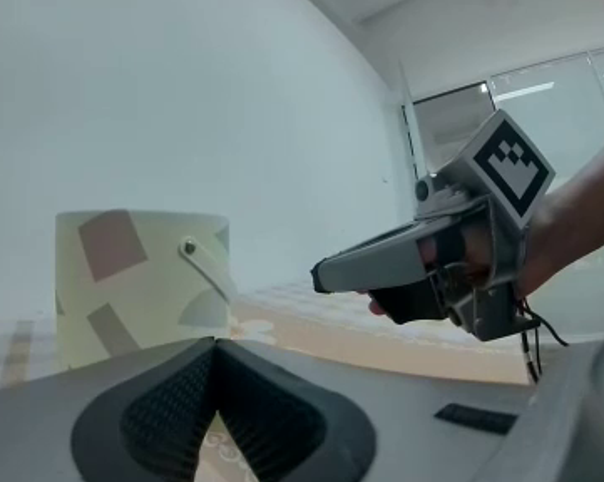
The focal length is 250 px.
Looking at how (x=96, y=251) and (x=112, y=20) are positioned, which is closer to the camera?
(x=96, y=251)

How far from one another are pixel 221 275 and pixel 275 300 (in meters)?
0.458

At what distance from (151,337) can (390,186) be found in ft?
6.667

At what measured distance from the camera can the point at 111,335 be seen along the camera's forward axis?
142 millimetres

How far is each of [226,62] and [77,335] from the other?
2.832ft

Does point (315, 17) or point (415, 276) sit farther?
point (315, 17)

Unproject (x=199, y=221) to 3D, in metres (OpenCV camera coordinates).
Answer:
(-0.079, -0.014, 0.185)

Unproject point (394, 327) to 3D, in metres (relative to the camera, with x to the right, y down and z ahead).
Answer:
(0.168, 0.154, 0.465)

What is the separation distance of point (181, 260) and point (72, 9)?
0.711 m

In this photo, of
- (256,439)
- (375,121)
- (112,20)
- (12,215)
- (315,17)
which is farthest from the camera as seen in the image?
(375,121)

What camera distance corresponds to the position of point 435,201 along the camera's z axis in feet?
0.681

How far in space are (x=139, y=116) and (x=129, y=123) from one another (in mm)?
33

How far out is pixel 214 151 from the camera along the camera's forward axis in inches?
25.20

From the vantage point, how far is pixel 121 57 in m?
0.402

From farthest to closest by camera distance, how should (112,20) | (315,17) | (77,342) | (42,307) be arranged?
(315,17) > (112,20) > (42,307) > (77,342)

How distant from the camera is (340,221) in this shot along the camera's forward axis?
1.229 meters

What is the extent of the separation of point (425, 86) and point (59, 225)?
3.400 metres

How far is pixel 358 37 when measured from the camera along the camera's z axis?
2.482 m

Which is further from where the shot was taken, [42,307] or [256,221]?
[256,221]

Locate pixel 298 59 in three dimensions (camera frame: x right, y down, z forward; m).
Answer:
(0.033, -0.857, 1.050)

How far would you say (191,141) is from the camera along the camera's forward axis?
1.893 feet

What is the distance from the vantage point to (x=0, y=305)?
236mm

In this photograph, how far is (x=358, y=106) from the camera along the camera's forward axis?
1.611 metres
